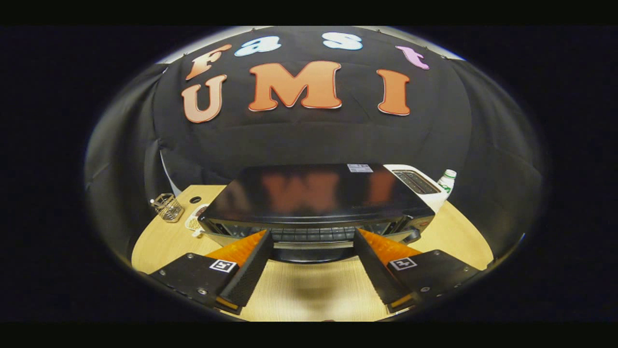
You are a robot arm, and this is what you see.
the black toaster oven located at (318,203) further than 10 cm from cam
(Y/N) Y.
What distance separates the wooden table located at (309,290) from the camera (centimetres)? 24.2 cm.
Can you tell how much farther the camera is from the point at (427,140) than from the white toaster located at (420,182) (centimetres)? 28.5 cm.
